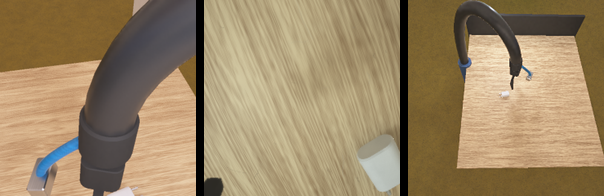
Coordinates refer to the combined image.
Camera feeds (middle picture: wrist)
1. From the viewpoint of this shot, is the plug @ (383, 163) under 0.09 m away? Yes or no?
No
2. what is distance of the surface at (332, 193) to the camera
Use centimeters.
Looks like 20.0 cm.
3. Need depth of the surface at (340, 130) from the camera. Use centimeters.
18.0 cm, roughly.
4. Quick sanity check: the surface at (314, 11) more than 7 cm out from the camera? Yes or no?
Yes
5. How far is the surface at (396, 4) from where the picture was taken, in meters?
0.149 m, roughly.
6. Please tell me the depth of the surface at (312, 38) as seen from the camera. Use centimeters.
15.9 cm, roughly.
